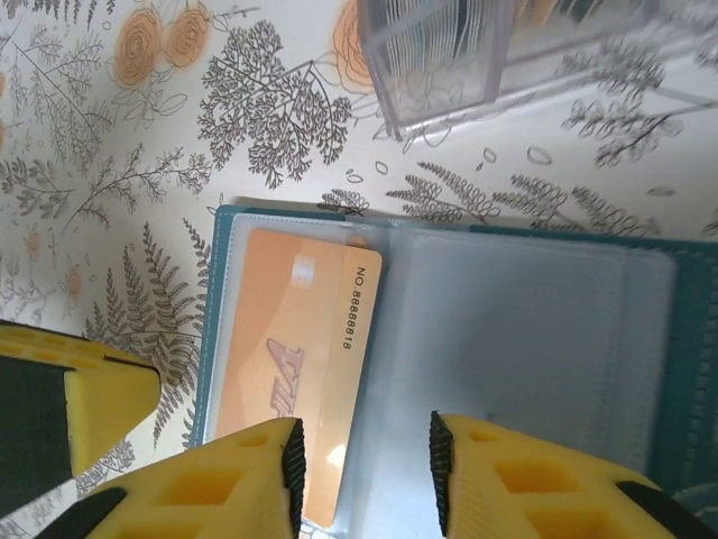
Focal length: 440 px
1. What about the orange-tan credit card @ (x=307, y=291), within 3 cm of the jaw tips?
No
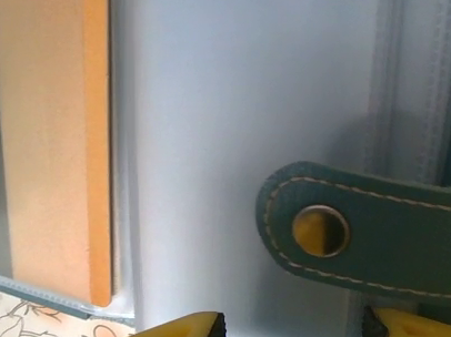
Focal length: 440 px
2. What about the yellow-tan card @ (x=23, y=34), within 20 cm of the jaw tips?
Yes
